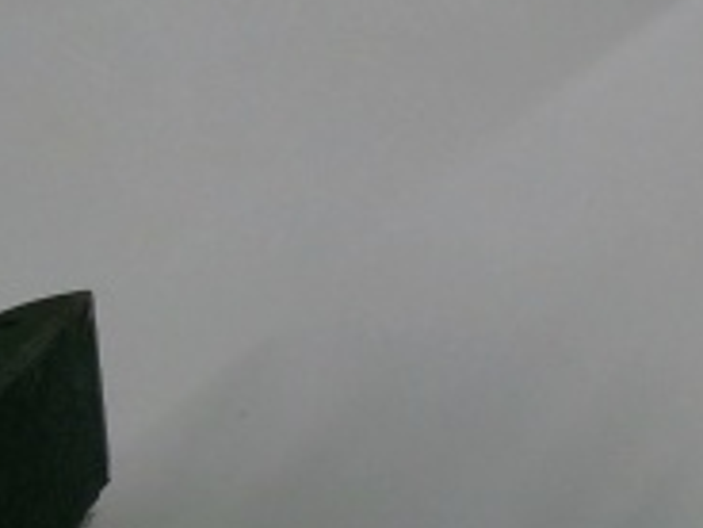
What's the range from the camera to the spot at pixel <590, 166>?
~230 millimeters
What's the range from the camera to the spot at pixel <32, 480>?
~80 millimeters
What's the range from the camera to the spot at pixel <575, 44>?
~264 millimeters
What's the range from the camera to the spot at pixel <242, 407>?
~182 millimeters
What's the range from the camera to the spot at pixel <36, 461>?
~80 millimeters
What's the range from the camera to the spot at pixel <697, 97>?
~250 millimeters
